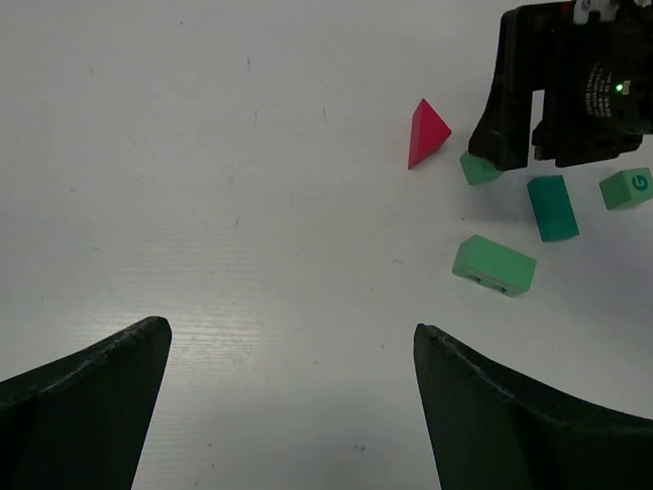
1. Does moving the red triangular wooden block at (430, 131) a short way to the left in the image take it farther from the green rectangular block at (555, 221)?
yes
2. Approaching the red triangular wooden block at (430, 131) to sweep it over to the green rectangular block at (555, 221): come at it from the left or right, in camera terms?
left
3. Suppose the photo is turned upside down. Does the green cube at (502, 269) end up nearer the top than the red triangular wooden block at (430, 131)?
yes
